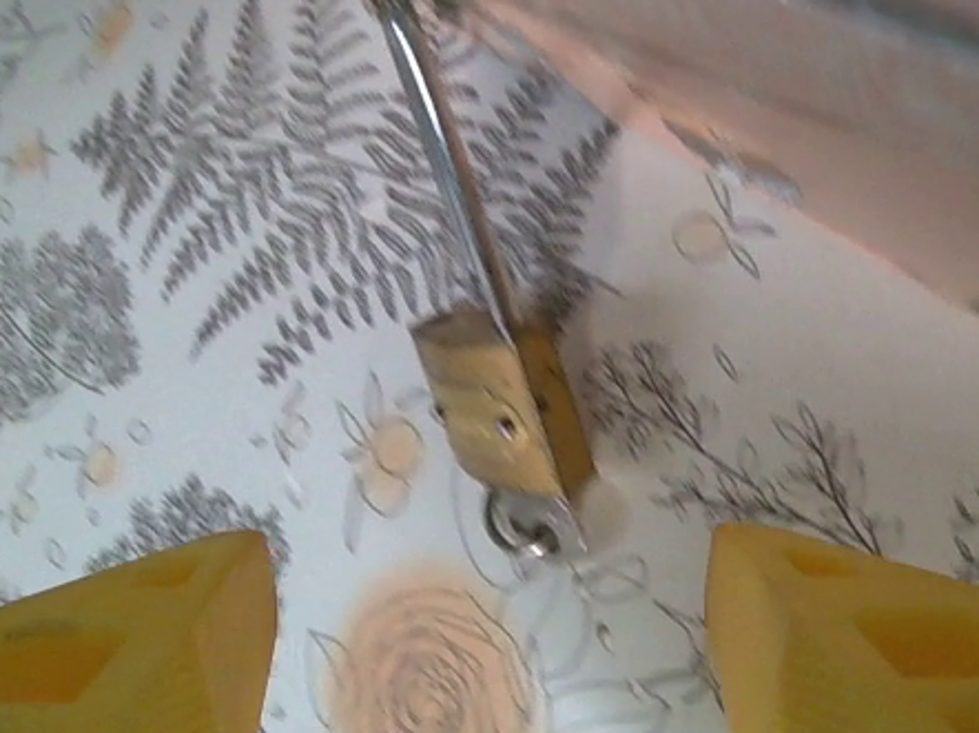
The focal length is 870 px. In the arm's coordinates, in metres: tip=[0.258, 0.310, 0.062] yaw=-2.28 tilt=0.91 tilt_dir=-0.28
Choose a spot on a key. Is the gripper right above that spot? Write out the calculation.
Key: at (530, 525)
Where the gripper would land: (640, 570)
Error right in the image ~ -0.018 m
Error up in the image ~ 0.007 m
Image right, in the arm's axes = (cos(yaw), sin(yaw)) = (cos(-2.28), sin(-2.28)) = (-0.651, -0.759)
Image up, in the arm's axes = (-sin(yaw), cos(yaw)) = (0.759, -0.651)
Move = error right * image right + error up * image up = -0.018 * (-0.651, -0.759) + 0.007 * (0.759, -0.651) = (0.017, 0.009) m
Goal = tip + move = (0.258, 0.310) + (0.017, 0.009) = (0.275, 0.319) m
Length of the move = sqrt(0.017**2 + 0.009**2) = 0.019 m
Lined up (within 0.02 m)? 0.019 < 0.02, so yes
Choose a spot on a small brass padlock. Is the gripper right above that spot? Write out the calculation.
Small brass padlock: at (501, 401)
Where the gripper would land: (640, 570)
Error right in the image ~ -0.011 m
Error up in the image ~ 0.024 m
Image right, in the arm's axes = (cos(yaw), sin(yaw)) = (cos(-2.28), sin(-2.28)) = (-0.651, -0.759)
Image up, in the arm's axes = (-sin(yaw), cos(yaw)) = (0.759, -0.651)
Move = error right * image right + error up * image up = -0.011 * (-0.651, -0.759) + 0.024 * (0.759, -0.651) = (0.025, -0.007) m
Goal = tip + move = (0.258, 0.310) + (0.025, -0.007) = (0.283, 0.303) m
Length of the move = sqrt(0.025**2 + (-0.007)**2) = 0.026 m
Lined up (within 0.02 m)? 0.026 >= 0.02, so no
